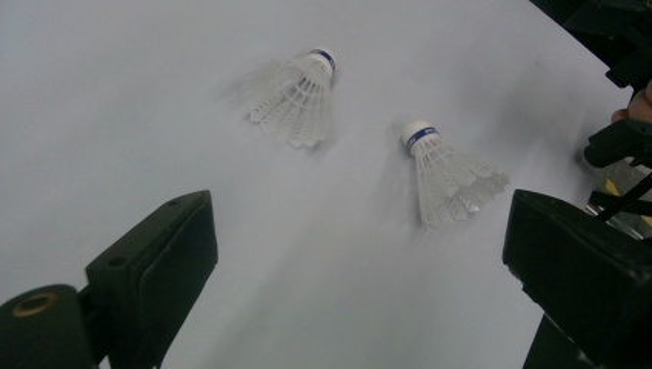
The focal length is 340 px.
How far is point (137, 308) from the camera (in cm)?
6.1
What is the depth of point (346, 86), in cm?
27.7
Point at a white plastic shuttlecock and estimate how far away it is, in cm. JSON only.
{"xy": [460, 182], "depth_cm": 20.8}
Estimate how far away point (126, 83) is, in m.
0.227
